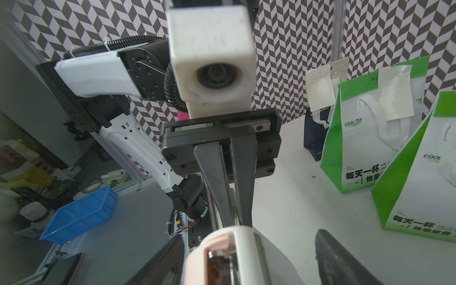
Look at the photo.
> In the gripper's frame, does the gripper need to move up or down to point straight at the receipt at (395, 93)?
Up
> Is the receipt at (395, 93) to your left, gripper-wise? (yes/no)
No
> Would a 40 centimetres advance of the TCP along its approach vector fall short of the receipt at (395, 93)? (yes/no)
No
